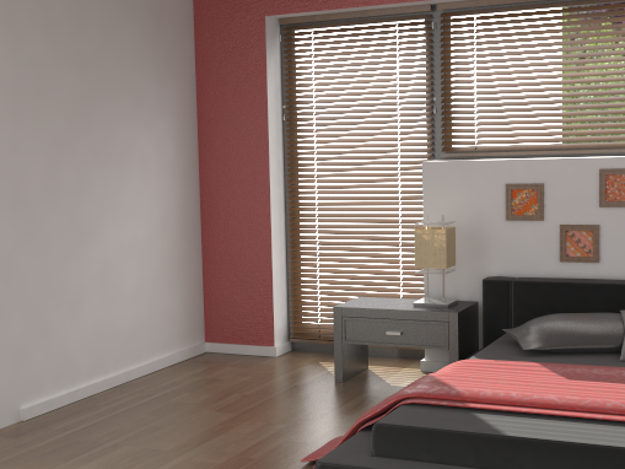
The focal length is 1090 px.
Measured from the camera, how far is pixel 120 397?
578 centimetres

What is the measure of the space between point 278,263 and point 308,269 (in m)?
0.20

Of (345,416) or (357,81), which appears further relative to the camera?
(357,81)

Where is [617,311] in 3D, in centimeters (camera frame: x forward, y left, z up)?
(571, -154, -39)

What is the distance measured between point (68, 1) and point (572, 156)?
2882mm

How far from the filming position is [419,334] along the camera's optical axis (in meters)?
5.88

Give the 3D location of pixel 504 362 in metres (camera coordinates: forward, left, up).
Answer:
(4.88, -0.83, -0.56)

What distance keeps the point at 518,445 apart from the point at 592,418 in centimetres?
35

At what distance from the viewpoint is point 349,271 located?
6.78 m

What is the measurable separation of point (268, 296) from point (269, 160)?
0.85 metres

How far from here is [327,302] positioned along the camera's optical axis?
6.87 metres

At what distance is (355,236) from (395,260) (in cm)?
30

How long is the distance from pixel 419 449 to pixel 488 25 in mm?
3119

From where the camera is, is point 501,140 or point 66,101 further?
point 501,140

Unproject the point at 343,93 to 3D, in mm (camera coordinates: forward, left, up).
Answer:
(6697, -181, 854)

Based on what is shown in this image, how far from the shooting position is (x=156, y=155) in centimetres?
646

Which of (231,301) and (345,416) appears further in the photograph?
(231,301)

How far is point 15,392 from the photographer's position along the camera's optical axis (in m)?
5.25

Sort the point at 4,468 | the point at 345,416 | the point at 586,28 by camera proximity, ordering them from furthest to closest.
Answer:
1. the point at 586,28
2. the point at 345,416
3. the point at 4,468

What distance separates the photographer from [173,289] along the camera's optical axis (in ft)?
21.8

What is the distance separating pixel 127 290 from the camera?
20.2 ft

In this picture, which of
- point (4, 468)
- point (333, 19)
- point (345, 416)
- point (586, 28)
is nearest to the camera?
point (4, 468)

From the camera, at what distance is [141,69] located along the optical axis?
6295 mm
